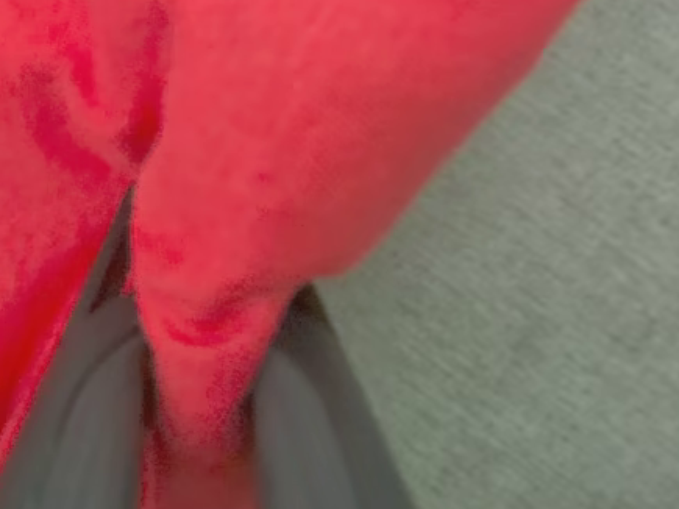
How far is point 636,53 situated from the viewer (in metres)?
0.161

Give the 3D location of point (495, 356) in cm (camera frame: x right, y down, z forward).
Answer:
(2.9, 1.9, 15.8)

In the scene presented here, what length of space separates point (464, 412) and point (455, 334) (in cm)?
1.5

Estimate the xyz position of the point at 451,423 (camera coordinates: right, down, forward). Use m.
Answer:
(0.020, 0.032, 0.157)

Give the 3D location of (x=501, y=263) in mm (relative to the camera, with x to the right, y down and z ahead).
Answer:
(30, 1, 158)

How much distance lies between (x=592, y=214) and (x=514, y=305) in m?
0.023

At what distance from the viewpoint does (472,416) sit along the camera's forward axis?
15.7 cm

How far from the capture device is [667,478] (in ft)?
0.527

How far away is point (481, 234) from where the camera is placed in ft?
0.517

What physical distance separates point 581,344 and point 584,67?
0.177 feet

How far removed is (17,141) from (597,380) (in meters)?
0.119

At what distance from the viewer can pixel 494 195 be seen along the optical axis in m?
0.158

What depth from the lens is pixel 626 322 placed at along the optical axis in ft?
0.524

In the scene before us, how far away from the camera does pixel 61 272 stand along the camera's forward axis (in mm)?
135

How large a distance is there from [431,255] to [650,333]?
4.3 cm

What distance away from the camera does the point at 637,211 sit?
0.526 ft

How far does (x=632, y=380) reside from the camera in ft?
0.524
